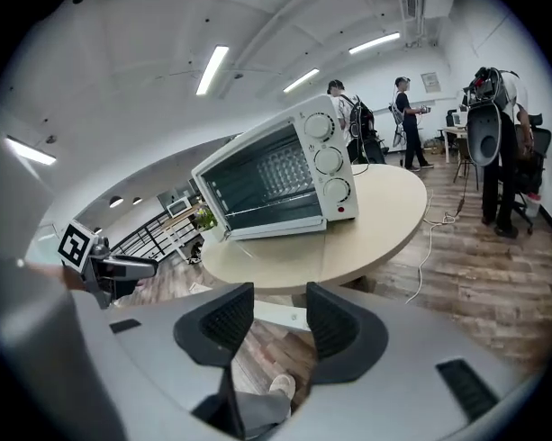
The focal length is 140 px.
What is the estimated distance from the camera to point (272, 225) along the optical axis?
0.38 meters

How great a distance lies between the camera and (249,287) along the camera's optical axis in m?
0.10

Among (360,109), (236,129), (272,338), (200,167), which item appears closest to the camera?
(200,167)

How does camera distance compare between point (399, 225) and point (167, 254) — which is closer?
point (399, 225)

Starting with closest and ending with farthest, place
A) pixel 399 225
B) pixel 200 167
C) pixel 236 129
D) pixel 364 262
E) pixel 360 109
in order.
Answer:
1. pixel 364 262
2. pixel 399 225
3. pixel 200 167
4. pixel 360 109
5. pixel 236 129

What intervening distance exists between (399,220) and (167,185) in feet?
18.09

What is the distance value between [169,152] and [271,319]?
401.9 centimetres

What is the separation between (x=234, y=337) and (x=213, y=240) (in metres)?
0.47

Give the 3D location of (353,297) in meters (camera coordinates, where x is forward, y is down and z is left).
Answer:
(0.072, 0.048, -0.048)

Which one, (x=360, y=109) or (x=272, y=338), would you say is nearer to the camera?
(x=272, y=338)

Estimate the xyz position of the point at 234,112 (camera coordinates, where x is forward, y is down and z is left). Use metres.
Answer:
(3.394, -3.307, 1.280)

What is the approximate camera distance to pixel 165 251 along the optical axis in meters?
2.86

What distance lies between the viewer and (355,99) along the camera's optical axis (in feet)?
3.60

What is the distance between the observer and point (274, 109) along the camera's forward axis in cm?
420.2

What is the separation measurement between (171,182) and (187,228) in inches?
77.96

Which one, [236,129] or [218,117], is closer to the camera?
[218,117]

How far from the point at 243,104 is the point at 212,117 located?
1170mm

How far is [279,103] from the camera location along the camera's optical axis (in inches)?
166.48

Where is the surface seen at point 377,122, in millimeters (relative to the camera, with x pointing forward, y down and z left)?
(3001, -2978, -3110)

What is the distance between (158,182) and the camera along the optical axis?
362.5 cm

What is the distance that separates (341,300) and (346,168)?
0.23 meters

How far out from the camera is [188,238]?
322.6 cm

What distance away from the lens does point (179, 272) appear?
2.00 meters
